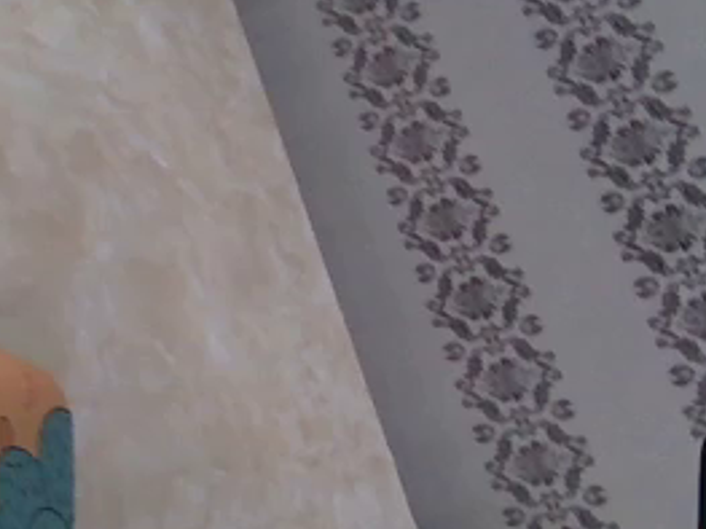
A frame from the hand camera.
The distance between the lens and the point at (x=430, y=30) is 78.0 cm.
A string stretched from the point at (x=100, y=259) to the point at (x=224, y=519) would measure 13.6 cm.
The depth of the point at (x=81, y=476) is 41.0 cm.
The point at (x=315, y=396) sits 64.1 cm from the camera.
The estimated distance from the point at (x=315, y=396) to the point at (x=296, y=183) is 17.4 cm.
